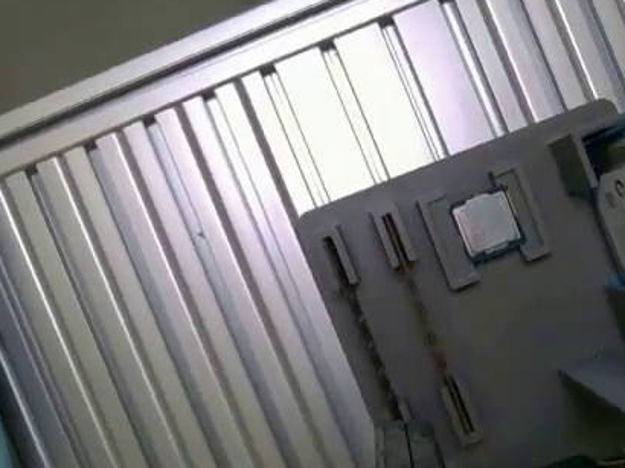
The camera is separated from the small square silver processor chip by 35.2 cm.
Measured across, the small square silver processor chip comes to 3.2 cm.
